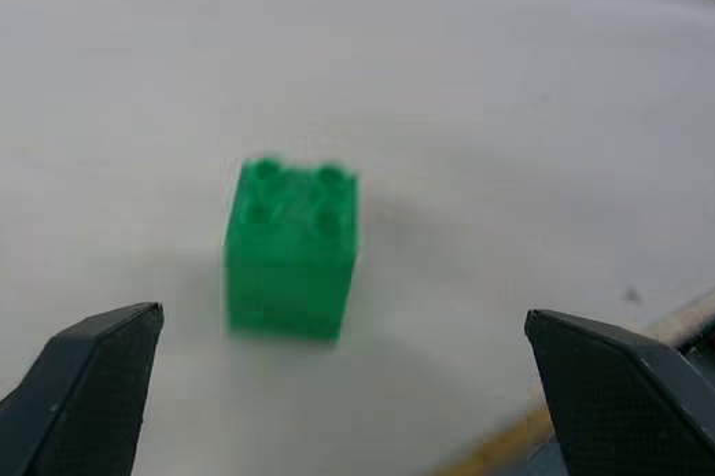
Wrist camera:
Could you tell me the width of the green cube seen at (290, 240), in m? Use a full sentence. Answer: The width across the green cube seen at (290, 240) works out to 0.031 m.
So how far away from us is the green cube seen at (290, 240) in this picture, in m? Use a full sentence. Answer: The green cube seen at (290, 240) has a depth from the camera of 0.126 m.
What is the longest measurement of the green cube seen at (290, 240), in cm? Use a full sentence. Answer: The longest visible dimension of the green cube seen at (290, 240) is 4.3 cm.
